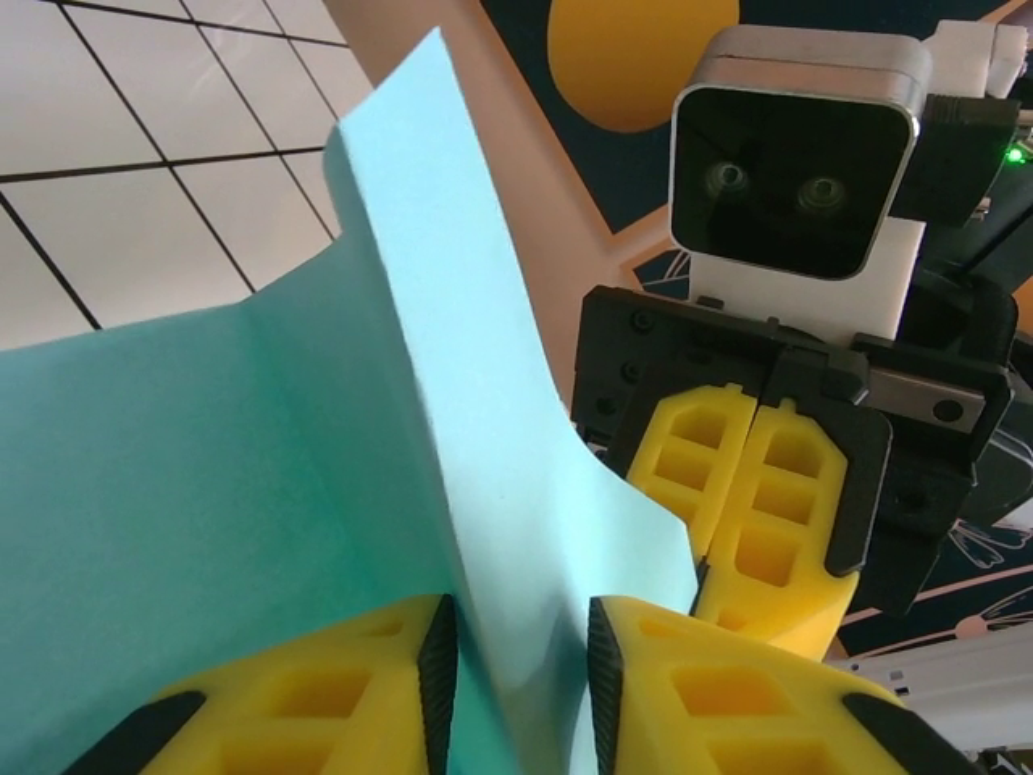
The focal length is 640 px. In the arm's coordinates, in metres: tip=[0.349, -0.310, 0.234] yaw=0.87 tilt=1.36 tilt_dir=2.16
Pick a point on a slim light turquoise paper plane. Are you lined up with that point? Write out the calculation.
Slim light turquoise paper plane: at (439, 460)
Spot straight below the gripper: (523, 623)
Offset right in the image ~ -0.032 m
Offset up in the image ~ 0.004 m
Image right, in the arm's axes = (cos(yaw), sin(yaw)) = (cos(0.87), sin(0.87)) = (0.645, 0.764)
Image up, in the arm's axes = (-sin(yaw), cos(yaw)) = (-0.764, 0.645)
Move = offset right * image right + offset up * image up = -0.032 * (0.645, 0.764) + 0.004 * (-0.764, 0.645) = (-0.024, -0.022) m
Target = tip + move = (0.349, -0.310) + (-0.024, -0.022) = (0.325, -0.332) m
Distance to move = sqrt((-0.024)**2 + (-0.022)**2) = 0.033 m
Lined up (within 0.02 m)? 0.033 >= 0.02, so no
